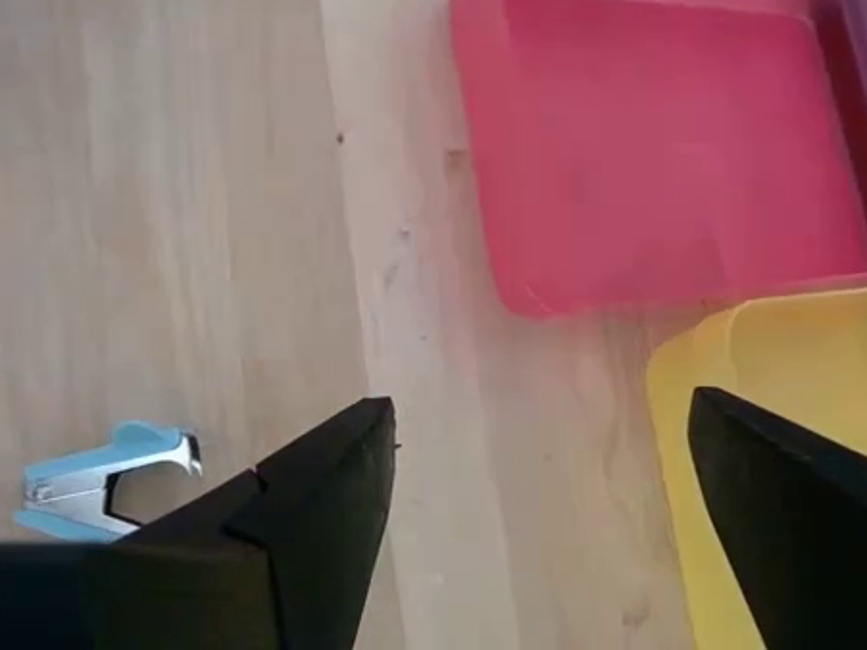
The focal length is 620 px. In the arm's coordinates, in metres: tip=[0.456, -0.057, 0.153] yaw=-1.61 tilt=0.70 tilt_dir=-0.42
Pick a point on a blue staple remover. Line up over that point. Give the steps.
Blue staple remover: at (104, 481)
Spot straight below the gripper: (393, 454)
Offset right in the picture ≈ -0.098 m
Offset up in the picture ≈ -0.012 m
Picture right, in the arm's axes = (cos(yaw), sin(yaw)) = (cos(-1.61), sin(-1.61)) = (-0.039, -0.999)
Picture up, in the arm's axes = (-sin(yaw), cos(yaw)) = (0.999, -0.039)
Move = offset right × picture right + offset up × picture up = -0.098 × (-0.039, -0.999) + (-0.012) × (0.999, -0.039) = (-0.008, 0.098) m
Goal = tip + move = (0.456, -0.057) + (-0.008, 0.098) = (0.448, 0.041) m
Distance to move = √((-0.008)² + 0.098²) = 0.098 m
Lined up before moving (within 0.02 m)? 0.098 ≥ 0.02, so no
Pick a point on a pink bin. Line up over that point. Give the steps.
Pink bin: at (710, 133)
Spot straight below the gripper: (393, 454)
Offset right in the picture ≈ 0.165 m
Offset up in the picture ≈ 0.171 m
Picture right, in the arm's axes = (cos(yaw), sin(yaw)) = (cos(-1.61), sin(-1.61)) = (-0.039, -0.999)
Picture up, in the arm's axes = (-sin(yaw), cos(yaw)) = (0.999, -0.039)
Move = offset right × picture right + offset up × picture up = 0.165 × (-0.039, -0.999) + 0.171 × (0.999, -0.039) = (0.164, -0.172) m
Goal = tip + move = (0.456, -0.057) + (0.164, -0.172) = (0.620, -0.229) m
Distance to move = √(0.164² + (-0.172)²) = 0.238 m
Lined up before moving (within 0.02 m)? 0.238 ≥ 0.02, so no
